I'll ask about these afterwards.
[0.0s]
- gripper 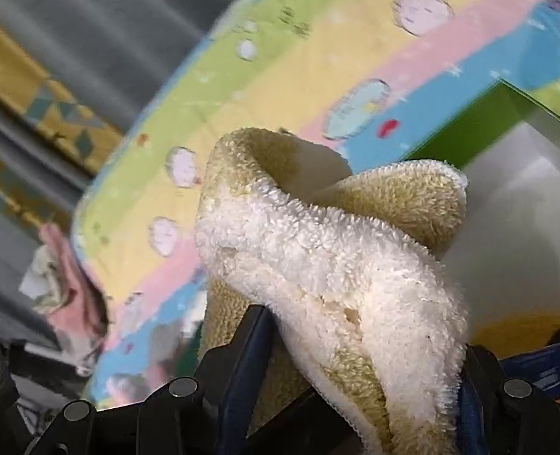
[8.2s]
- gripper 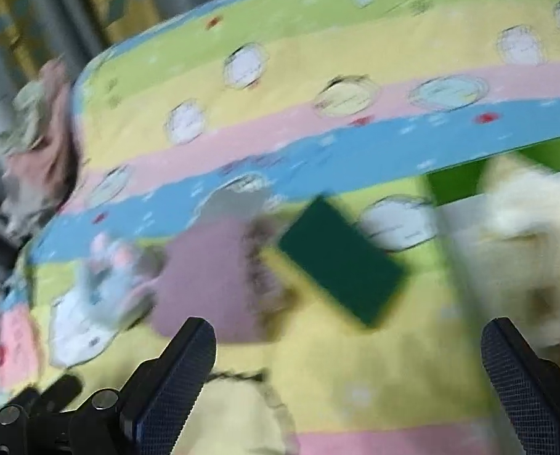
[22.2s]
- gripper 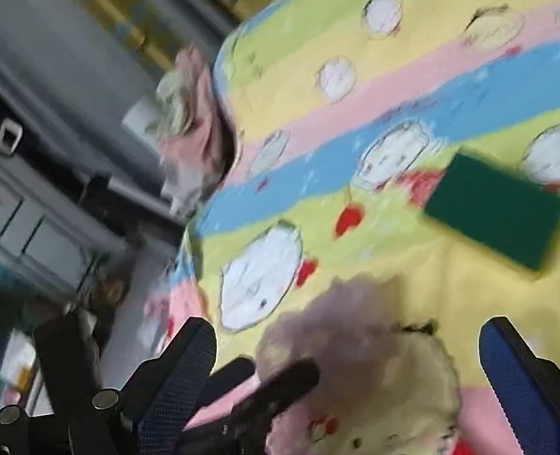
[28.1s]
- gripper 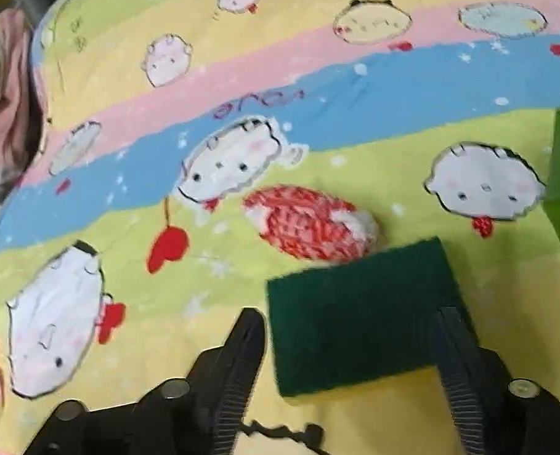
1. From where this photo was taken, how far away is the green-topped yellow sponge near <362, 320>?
About 16.1 centimetres from the camera.
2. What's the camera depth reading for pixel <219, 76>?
It's about 43.7 centimetres away.
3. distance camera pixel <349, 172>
It's roughly 26.3 centimetres from the lens.
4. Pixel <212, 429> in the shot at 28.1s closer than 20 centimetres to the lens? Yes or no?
yes
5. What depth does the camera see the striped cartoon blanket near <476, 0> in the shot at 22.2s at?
Maybe 43.1 centimetres.
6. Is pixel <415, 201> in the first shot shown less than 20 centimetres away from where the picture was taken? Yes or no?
yes
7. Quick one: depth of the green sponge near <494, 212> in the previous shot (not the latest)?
About 22.0 centimetres from the camera.
